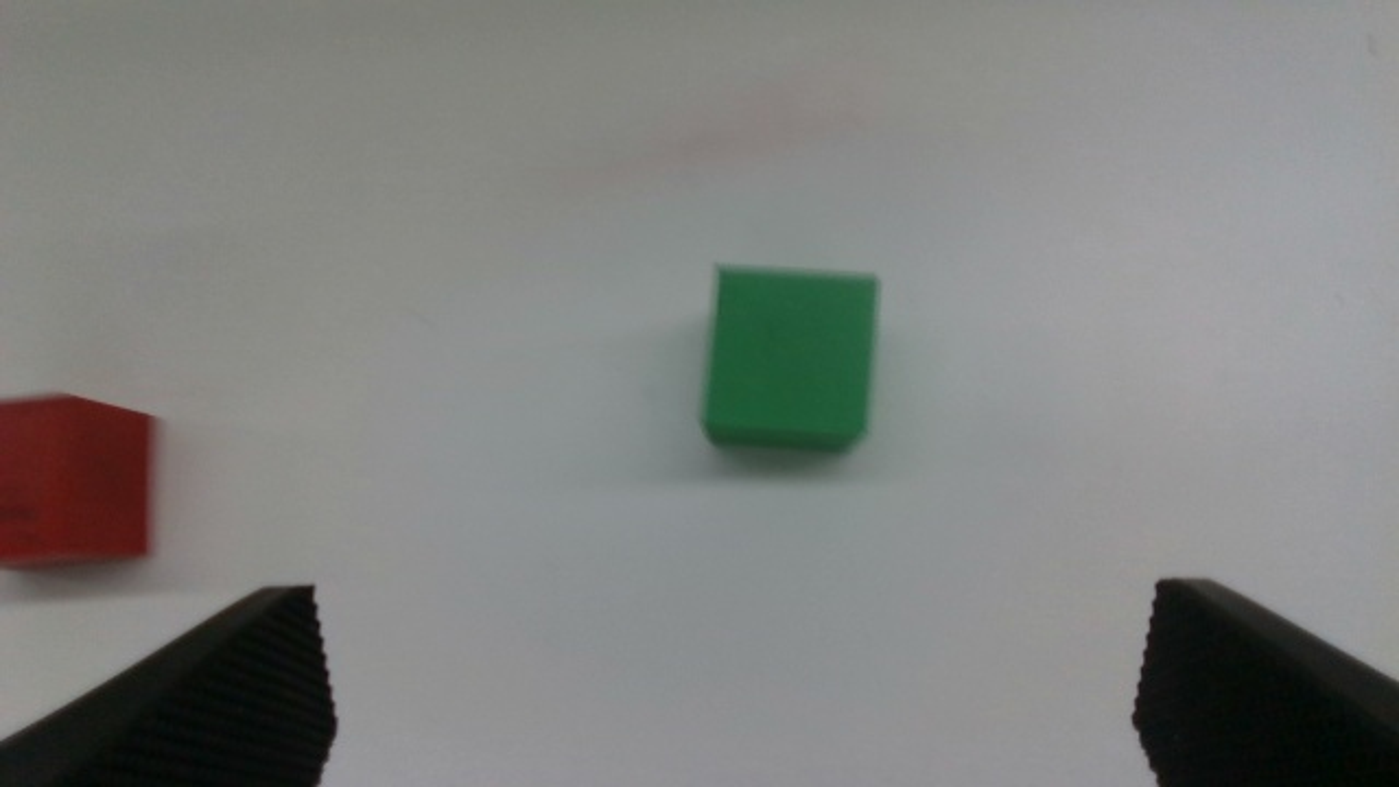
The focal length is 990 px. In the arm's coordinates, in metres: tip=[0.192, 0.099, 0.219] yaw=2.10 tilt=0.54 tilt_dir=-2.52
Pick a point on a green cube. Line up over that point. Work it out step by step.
Green cube: pixel (792, 355)
Spot straight below the gripper: (758, 605)
Error right in the image ≈ 0.010 m
Error up in the image ≈ 0.075 m
Image right, in the arm's axes = (cos(yaw), sin(yaw)) = (cos(2.10), sin(2.10)) = (-0.505, 0.863)
Image up, in the arm's axes = (-sin(yaw), cos(yaw)) = (-0.863, -0.505)
Move = error right × image right + error up × image up = 0.010 × (-0.505, 0.863) + 0.075 × (-0.863, -0.505) = (-0.070, -0.029) m
Target = tip + move = (0.192, 0.099) + (-0.070, -0.029) = (0.122, 0.070) m
Distance to move = √((-0.070)² + (-0.029)²) = 0.076 m
Lined up before the move (within 0.02 m)? 0.076 ≥ 0.02, so no
